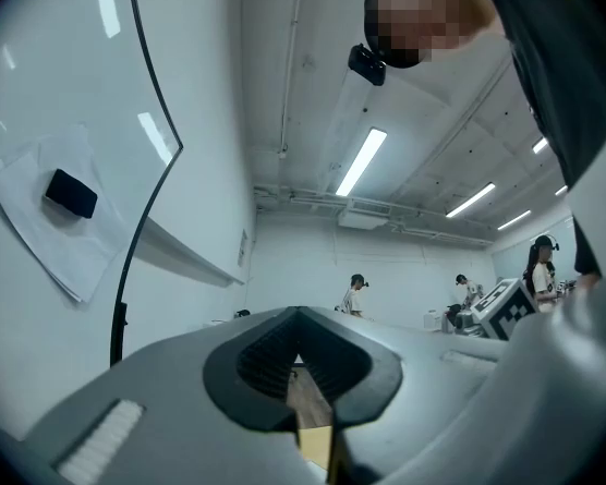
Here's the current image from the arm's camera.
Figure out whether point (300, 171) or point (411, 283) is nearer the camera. point (300, 171)
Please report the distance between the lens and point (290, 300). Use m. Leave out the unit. 3.07
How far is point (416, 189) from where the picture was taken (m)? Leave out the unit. 3.13
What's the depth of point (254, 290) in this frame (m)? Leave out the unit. 3.01
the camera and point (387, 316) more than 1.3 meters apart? yep
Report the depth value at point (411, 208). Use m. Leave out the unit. 3.04
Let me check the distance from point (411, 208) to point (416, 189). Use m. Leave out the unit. 0.57
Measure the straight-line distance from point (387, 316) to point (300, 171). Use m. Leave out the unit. 3.55
